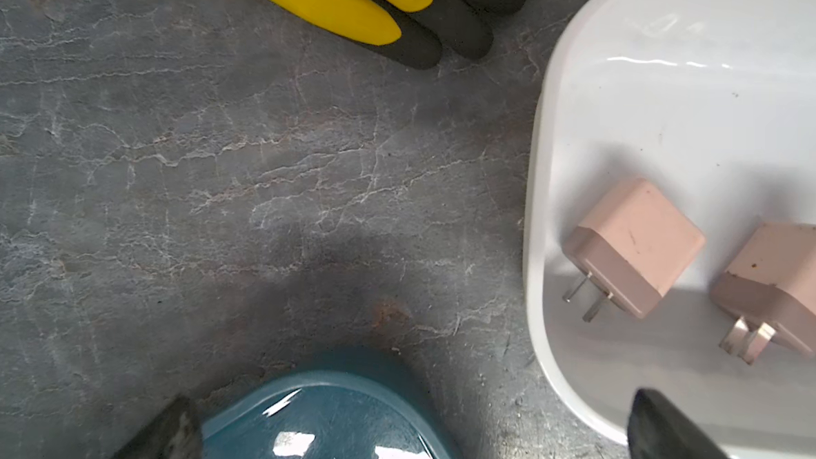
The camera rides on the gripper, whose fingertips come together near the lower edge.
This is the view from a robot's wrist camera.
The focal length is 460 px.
What's the remaining forward stroke to the pinkish-tan plug at x=794, y=281 in cm? Use a full sentence. Answer: Only counting the approach direction, the pinkish-tan plug at x=794, y=281 is forward of the fingertip plane by 8.4 centimeters.
With respect to the gripper, is the pinkish-tan plug at x=794, y=281 located on the left or on the right? Use a full sentence. Answer: Measured against the claw, the pinkish-tan plug at x=794, y=281 lies right.
